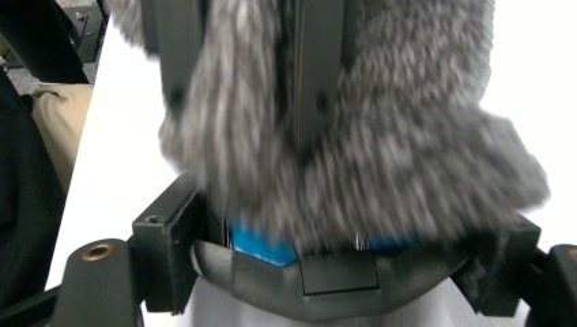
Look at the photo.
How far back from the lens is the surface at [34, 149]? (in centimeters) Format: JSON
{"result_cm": 19.9}
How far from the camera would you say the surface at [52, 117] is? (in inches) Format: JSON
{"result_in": 9.3}
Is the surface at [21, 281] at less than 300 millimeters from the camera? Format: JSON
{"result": true}
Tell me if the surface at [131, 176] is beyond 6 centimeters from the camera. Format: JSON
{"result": true}
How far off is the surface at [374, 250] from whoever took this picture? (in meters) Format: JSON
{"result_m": 0.066}
